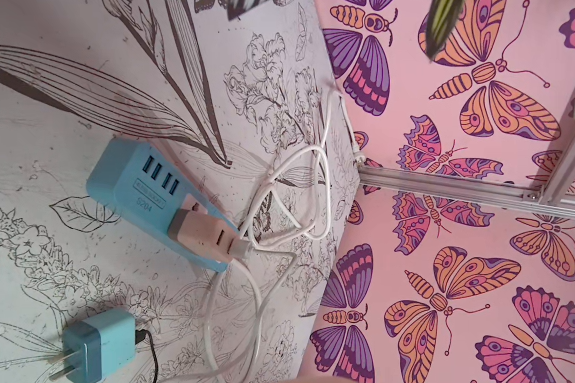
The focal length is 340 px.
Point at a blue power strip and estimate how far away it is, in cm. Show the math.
Location: (134, 182)
Edges: (149, 233), (185, 178)
Size in pixels = sqrt((185 - 149)**2 + (233 - 178)**2) = 66 px
True size ~ 5.2 cm
Depth = focal length * true size / size in pixels = 340 * 5.2 / 66 = 26.8 cm
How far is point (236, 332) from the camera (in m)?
0.466
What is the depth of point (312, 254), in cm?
66.2
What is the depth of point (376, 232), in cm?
82.4
